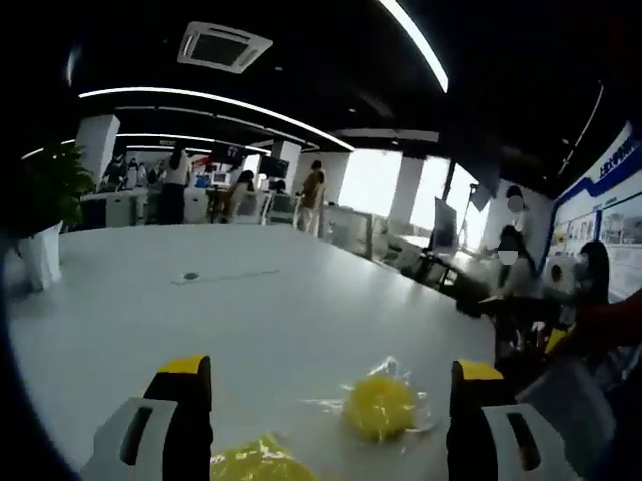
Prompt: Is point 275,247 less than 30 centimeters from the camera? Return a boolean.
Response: false

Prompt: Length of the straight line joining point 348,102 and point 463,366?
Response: 3727 millimeters

